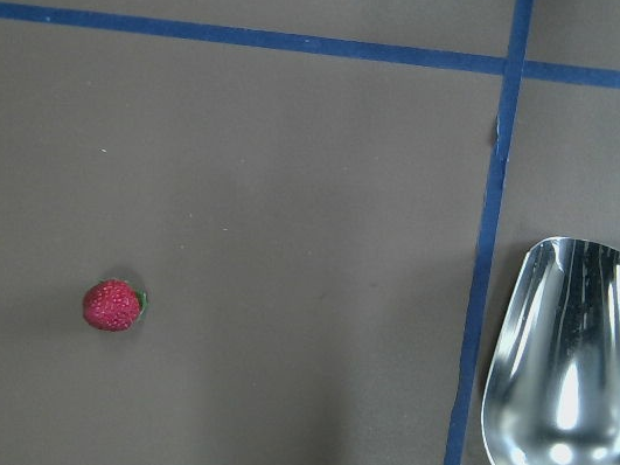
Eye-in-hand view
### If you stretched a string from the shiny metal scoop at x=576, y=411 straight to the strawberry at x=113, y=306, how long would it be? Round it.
Around 27cm, point to point.

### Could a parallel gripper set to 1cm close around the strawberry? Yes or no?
no

